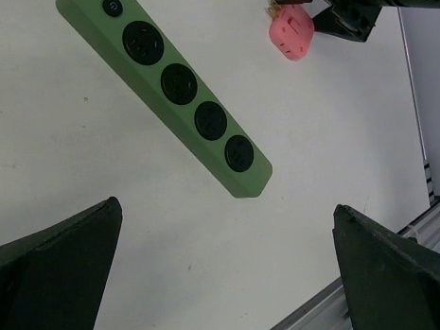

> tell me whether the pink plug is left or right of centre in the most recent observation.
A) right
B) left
A
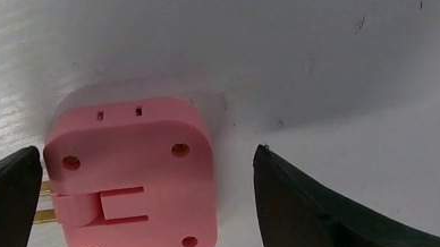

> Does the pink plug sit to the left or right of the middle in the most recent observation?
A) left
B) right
A
